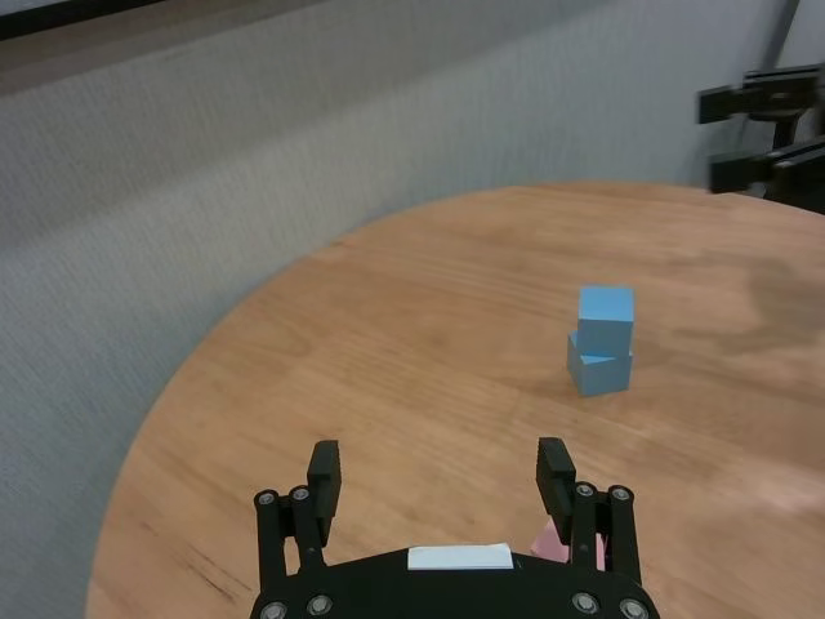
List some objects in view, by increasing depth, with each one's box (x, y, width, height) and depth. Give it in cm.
- pink block: [531, 520, 74, 51], 22.3 cm
- blue cube: [578, 286, 56, 71], 28.7 cm
- blue cube: [567, 331, 66, 65], 30.9 cm

